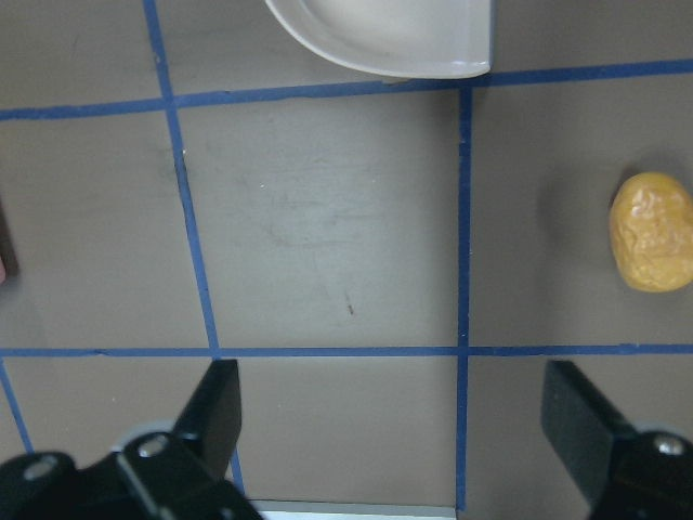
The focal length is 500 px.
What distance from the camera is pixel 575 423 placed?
0.404 ft

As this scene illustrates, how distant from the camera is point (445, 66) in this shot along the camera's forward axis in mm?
383

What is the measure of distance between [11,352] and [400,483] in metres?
0.410

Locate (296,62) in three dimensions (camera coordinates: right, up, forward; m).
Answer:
(-0.043, 0.152, 0.389)

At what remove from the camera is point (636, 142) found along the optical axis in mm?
390

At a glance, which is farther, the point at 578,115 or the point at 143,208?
the point at 143,208

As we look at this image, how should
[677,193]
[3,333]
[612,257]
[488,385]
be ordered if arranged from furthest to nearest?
[3,333], [488,385], [612,257], [677,193]

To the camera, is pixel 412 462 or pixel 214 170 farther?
pixel 412 462

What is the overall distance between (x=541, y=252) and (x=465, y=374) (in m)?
0.131

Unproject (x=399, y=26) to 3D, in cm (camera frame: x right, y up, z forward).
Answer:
(3.6, 17.5, 37.7)

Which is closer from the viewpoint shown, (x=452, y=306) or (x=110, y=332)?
(x=452, y=306)

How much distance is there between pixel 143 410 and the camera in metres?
0.504

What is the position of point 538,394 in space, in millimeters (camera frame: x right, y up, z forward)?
(174, -127, 464)

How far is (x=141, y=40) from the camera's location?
1.280 ft

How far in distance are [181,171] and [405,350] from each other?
0.818 feet

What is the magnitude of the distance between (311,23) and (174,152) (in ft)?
0.494

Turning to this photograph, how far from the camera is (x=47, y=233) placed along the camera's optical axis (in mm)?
449

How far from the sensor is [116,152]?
16.41 inches

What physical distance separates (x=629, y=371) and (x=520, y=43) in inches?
11.68

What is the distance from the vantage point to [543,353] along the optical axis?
448 millimetres

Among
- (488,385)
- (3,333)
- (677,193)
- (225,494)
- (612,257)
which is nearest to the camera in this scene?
(225,494)

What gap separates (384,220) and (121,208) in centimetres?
22.7

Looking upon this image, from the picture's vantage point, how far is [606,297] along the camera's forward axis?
0.427 m
